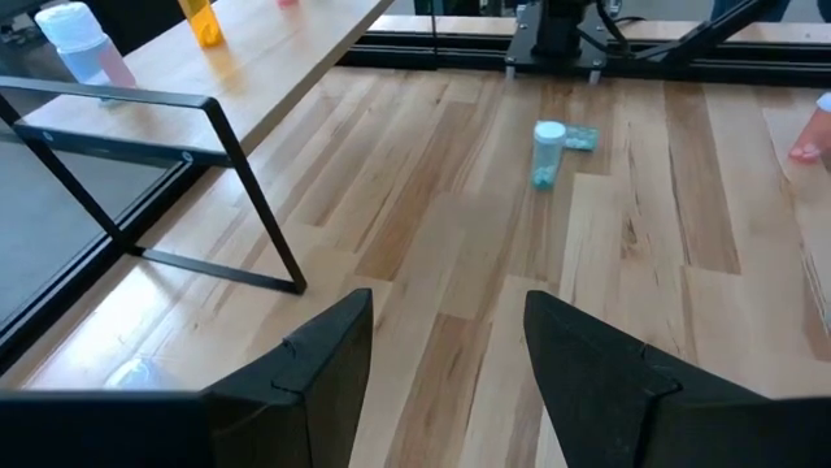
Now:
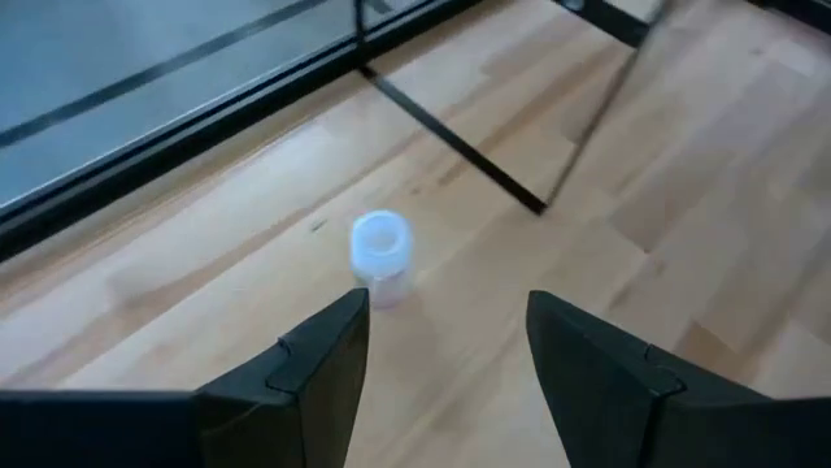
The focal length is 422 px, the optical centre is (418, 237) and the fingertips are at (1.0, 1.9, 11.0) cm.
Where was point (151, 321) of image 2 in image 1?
out of view
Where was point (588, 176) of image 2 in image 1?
[334, 245]
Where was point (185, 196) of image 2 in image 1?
out of view
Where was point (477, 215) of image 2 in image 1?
[252, 319]
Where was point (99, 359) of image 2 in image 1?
out of view
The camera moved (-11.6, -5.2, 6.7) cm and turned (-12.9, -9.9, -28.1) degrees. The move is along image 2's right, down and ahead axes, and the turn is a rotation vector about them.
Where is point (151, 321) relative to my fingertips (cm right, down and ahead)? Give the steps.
In image 1: out of view, so can't triangulate
Depth: about 24.7 cm
Right of the camera: about -15.8 cm
Down from the camera: about 5.0 cm
From the fingertips = (right, down, depth) - fingertips = (-15.8, 5.0, 24.7) - (1.0, 1.9, 11.0) = (-16.8, 3.1, 13.7) cm
Between the fingers? no
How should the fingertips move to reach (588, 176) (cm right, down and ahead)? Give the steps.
In image 1: (334, 245)
Lens distortion: small
Without the rotation = (334, 245) rotated by (12.9, 9.9, 28.1) degrees = (433, 129)
Parallax in x = 433 - 588 = -155 px
Pixels from centre = 433 - 418 = 15 px
Depth = (focal length * move right - pixels from centre * move ahead) / parallax = (422 * (-11.6) - 15 * 6.7) / (-155) = (-4895.2 - 100.5) / (-155) = -4995.7 / (-155) = 32.2 cm
Right of the camera: about 13.1 cm
Down from the camera: about -4.8 cm
From the fingertips = (right, down, depth) - fingertips = (13.1, -4.8, 32.2) - (1.0, 1.9, 11.0) = (12.1, -6.7, 21.2) cm
Between the fingers? no
